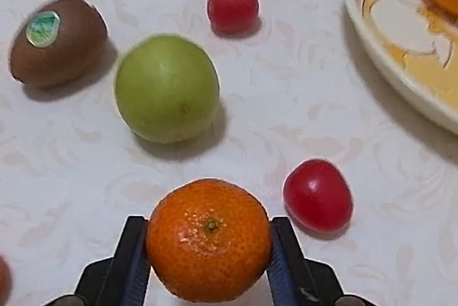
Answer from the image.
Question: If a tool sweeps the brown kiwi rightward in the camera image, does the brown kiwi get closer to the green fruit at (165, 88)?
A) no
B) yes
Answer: B) yes

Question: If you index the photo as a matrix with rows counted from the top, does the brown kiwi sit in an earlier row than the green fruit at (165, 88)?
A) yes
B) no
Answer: A) yes

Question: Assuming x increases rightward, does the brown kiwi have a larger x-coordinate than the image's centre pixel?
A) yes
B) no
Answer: B) no

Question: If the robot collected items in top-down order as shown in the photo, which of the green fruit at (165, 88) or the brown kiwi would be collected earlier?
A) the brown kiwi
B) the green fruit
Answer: A) the brown kiwi

